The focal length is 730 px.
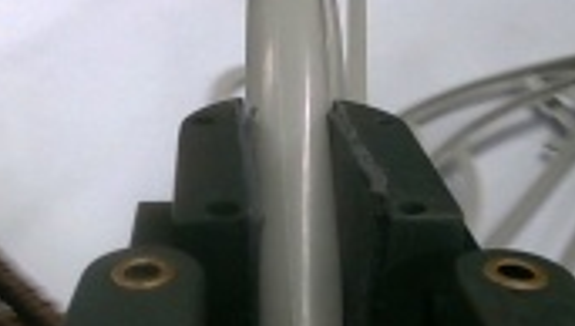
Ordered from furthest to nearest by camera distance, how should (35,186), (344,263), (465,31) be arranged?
(465,31), (35,186), (344,263)

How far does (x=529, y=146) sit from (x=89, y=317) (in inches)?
17.49

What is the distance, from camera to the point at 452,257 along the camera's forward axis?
8.7 cm

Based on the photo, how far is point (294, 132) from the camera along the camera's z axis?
0.367 ft

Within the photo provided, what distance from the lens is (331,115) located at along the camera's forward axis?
11.5 centimetres

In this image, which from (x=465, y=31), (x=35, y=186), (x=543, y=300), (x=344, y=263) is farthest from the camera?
(x=465, y=31)

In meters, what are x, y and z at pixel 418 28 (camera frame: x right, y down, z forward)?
(0.091, -0.093, 0.526)

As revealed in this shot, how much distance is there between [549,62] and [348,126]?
0.437 metres

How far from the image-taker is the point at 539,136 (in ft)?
1.596

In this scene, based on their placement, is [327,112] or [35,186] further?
[35,186]

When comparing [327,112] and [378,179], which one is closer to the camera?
[378,179]

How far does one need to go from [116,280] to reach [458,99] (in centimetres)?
43.0

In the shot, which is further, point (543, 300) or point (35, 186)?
point (35, 186)

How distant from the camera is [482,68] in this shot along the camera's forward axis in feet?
1.692

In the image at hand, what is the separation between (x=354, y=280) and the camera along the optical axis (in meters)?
0.095

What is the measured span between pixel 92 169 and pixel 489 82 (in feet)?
0.871

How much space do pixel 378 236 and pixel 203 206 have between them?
0.071 ft

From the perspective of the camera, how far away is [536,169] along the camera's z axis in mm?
467

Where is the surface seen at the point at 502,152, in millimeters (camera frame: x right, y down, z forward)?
(135, -5, 471)

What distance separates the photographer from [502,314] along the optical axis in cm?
7.4

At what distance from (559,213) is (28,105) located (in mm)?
320

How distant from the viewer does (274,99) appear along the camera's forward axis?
0.381 feet

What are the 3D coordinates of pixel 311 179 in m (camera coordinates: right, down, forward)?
(0.003, 0.003, 0.108)
